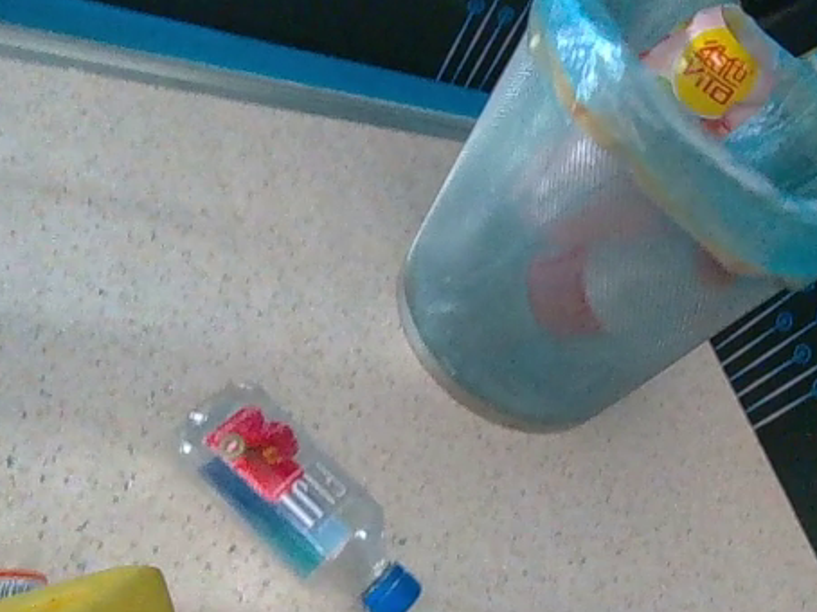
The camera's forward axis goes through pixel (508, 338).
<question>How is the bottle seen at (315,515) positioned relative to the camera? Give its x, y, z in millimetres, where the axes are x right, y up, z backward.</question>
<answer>[-104, -96, -379]</answer>
